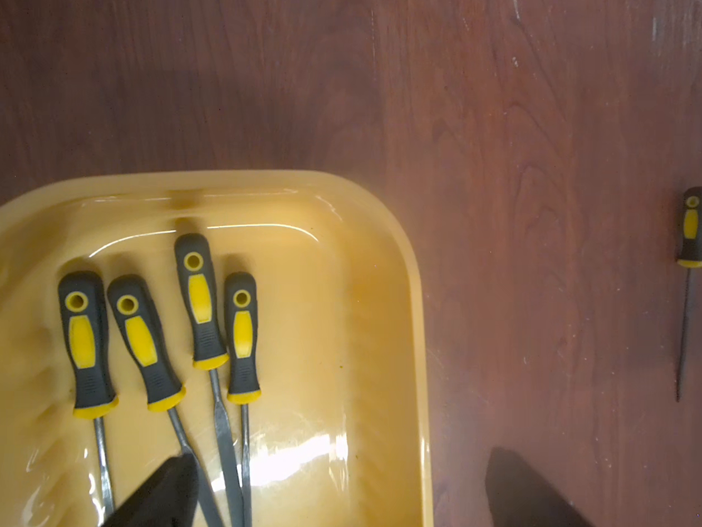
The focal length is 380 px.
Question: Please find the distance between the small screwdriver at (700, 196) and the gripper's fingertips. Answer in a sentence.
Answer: Distance from the claw tips to the small screwdriver at (700, 196) is estimated at 37.0 cm.

